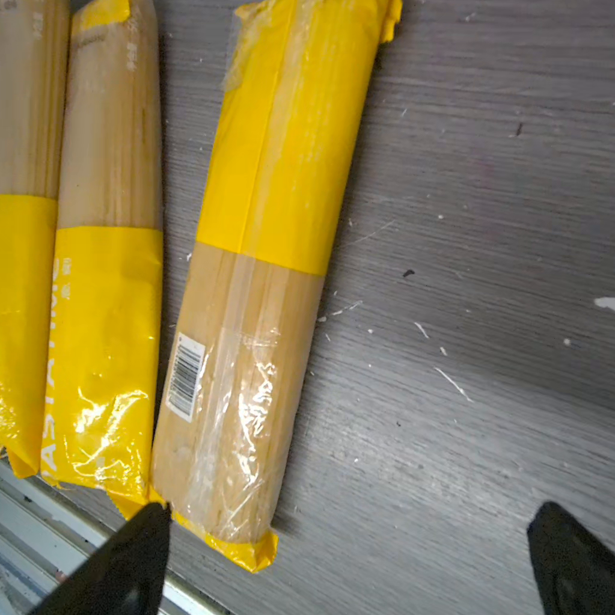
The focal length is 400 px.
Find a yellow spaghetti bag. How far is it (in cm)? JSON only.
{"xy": [108, 246], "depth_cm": 22.3}
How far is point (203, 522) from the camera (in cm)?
20.2
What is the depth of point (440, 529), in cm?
18.8
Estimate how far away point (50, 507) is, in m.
0.28
